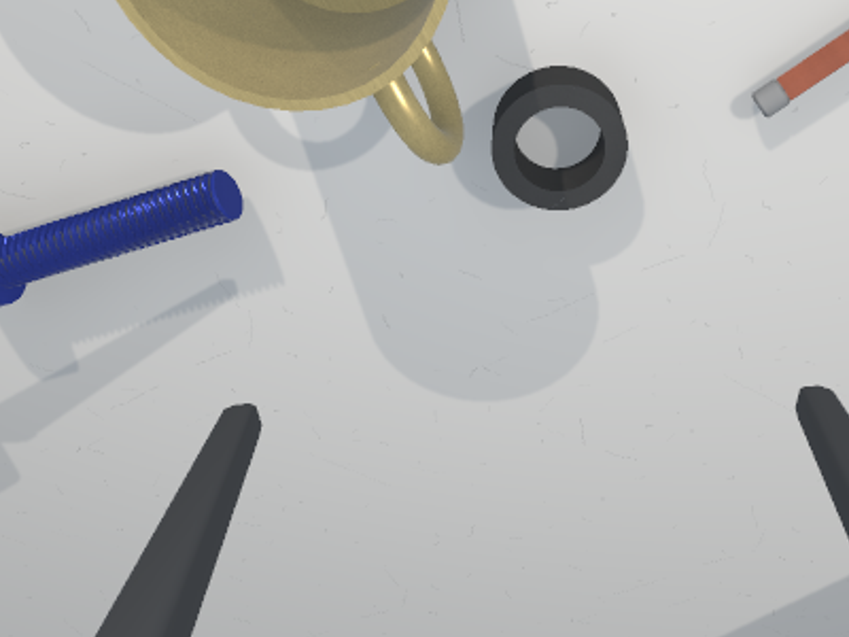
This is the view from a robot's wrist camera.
The gripper's remaining advance to be level with the bolt is 15.5 centimeters.
Only counting the approach direction, the point at [438, 582] is forward of the fingertip plane by 17.2 centimeters.
The gap between the jaw tips and the roll of tape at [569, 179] is about 17.3 centimeters.
For alignment with the point at [438, 582], the direction of travel is left.
With the gripper as reference, the bolt sits to the left.
